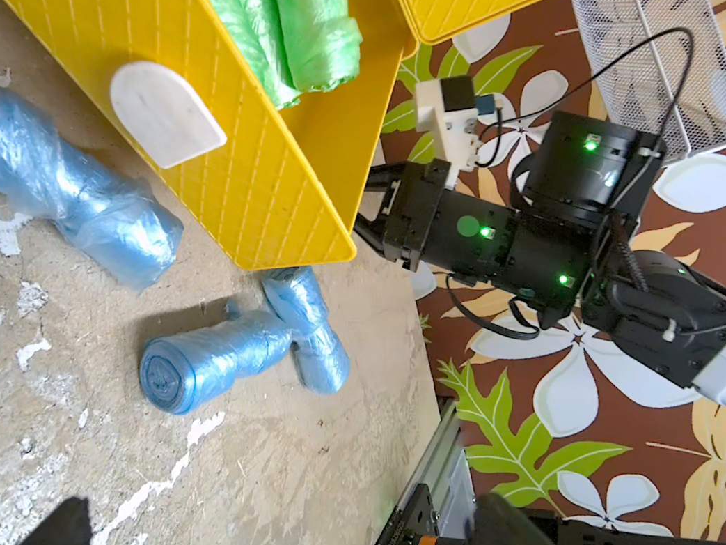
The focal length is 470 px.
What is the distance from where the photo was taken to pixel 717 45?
23.28 inches

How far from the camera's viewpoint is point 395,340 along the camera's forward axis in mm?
591

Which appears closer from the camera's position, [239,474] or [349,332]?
[239,474]

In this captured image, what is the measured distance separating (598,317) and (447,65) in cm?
48.4

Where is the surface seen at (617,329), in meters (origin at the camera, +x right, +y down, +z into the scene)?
(0.158, 0.033, 0.331)

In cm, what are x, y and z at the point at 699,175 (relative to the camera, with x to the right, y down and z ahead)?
(38.7, -10.8, 61.7)

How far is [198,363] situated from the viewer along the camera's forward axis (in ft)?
0.760

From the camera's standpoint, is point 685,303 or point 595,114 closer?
point 685,303

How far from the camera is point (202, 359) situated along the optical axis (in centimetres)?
23.5

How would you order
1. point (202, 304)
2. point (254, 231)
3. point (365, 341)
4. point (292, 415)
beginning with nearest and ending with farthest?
point (254, 231) → point (202, 304) → point (292, 415) → point (365, 341)

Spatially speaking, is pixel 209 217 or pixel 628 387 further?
pixel 628 387

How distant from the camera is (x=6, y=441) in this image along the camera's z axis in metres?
0.174

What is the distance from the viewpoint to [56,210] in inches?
6.91

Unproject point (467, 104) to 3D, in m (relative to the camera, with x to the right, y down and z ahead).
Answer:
(0.078, -0.123, 0.380)

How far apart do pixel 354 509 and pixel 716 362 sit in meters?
0.288

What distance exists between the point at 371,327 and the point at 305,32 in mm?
361

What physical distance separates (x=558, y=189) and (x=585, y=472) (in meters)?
0.524

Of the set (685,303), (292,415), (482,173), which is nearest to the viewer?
(685,303)

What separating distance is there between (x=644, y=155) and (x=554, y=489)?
1.825ft

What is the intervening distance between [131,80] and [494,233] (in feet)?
0.900

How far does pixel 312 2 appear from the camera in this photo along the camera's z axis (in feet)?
0.669

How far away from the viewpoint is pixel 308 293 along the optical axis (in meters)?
0.352

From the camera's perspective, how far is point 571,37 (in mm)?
645
